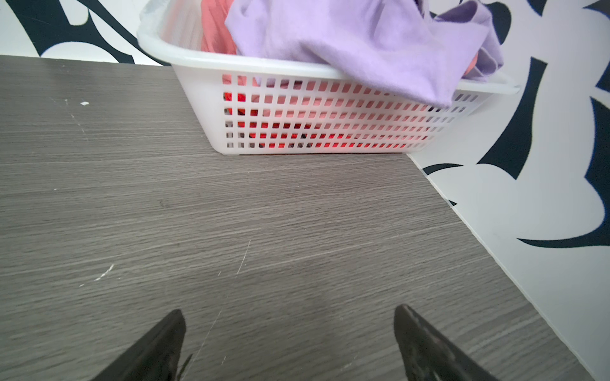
The camera is separated from the surface at x=503, y=335 by 167 millimeters.
The distance between the lens and the white perforated plastic basket at pixel x=198, y=109 is 181 millimeters.
The depth at the lavender cloth tee at pixel x=346, y=43 is 161 millimeters.
